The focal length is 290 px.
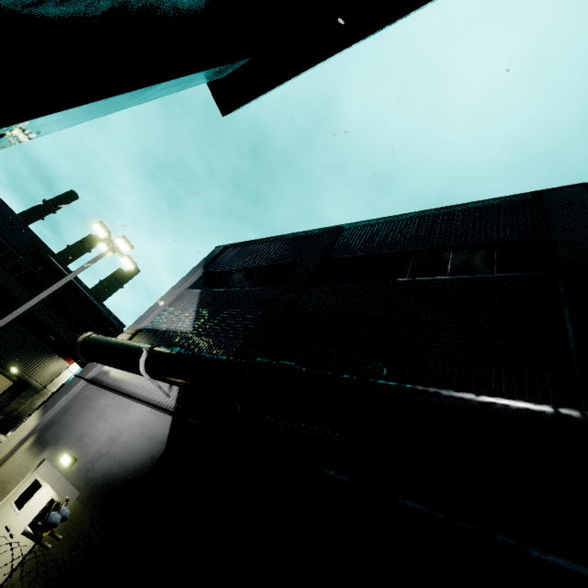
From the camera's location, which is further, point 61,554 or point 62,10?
point 61,554

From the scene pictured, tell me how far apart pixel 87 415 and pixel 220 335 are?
5.25 meters

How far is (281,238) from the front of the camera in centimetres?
1576

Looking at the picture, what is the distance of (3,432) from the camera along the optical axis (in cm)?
2866

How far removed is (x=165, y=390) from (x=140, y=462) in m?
2.33

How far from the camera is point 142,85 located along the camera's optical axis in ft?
13.4

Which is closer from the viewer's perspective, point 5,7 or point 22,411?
point 5,7

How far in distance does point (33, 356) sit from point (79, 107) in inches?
1486

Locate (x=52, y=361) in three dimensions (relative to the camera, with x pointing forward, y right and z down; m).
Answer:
(32.03, -26.28, 7.36)

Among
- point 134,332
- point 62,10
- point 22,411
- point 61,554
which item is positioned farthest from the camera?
point 22,411

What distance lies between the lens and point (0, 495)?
882 cm

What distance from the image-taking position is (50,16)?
2.65 metres

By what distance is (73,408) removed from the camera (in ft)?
36.1

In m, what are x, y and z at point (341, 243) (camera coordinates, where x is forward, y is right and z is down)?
(12.73, 2.05, -2.21)

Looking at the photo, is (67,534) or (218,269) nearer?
(67,534)

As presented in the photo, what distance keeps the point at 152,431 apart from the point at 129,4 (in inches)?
354

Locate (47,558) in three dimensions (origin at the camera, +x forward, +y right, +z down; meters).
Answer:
(6.56, -5.50, 5.89)

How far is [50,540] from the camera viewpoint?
22.6ft

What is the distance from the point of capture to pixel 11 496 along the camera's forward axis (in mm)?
8719

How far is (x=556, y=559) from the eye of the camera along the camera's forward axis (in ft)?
11.5

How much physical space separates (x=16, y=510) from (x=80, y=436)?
82.6 inches

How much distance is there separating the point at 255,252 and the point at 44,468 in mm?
11714

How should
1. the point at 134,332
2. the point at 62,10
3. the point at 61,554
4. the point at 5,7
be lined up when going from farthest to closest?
the point at 134,332 → the point at 61,554 → the point at 62,10 → the point at 5,7
